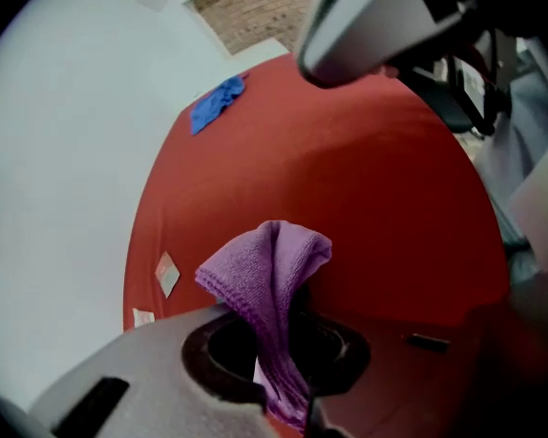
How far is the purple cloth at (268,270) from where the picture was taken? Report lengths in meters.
It's 0.092 meters away.
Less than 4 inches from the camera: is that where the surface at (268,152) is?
no
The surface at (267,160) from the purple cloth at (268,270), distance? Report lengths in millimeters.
They're about 178 millimeters apart.
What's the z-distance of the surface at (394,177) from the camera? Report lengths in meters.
It's roughly 0.136 meters from the lens.
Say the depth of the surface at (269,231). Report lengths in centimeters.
Roughly 11.5 centimeters from the viewpoint.
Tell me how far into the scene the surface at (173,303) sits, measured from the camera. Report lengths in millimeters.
201 millimeters or so.
